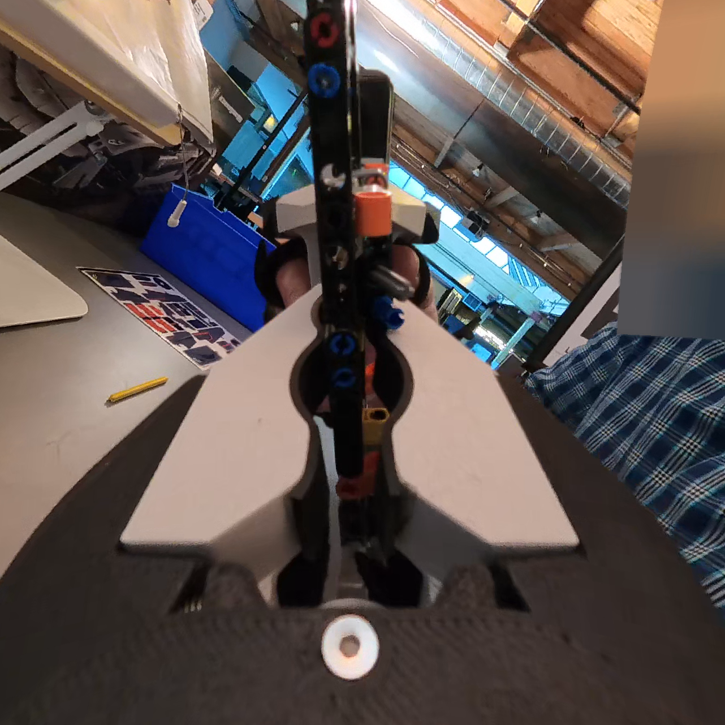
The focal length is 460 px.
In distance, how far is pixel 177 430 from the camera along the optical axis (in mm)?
81

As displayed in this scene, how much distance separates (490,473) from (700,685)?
0.106 feet

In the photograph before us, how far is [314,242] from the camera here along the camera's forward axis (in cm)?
17.6

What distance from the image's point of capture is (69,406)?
26.6 centimetres

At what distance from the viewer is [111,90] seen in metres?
0.268

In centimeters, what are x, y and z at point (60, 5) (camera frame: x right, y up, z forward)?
(-14.0, 16.6, 19.7)

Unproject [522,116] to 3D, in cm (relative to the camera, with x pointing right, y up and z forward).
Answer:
(132.5, 205.5, 367.2)

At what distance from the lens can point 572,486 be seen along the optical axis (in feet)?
0.241

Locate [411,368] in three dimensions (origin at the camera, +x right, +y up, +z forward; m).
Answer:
(0.010, -0.001, 0.096)

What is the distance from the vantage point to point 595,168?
3.696 meters

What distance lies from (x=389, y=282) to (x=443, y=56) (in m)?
4.375

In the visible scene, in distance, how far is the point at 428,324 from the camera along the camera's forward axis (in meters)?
0.110

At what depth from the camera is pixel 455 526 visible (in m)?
0.067

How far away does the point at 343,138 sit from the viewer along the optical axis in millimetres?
89
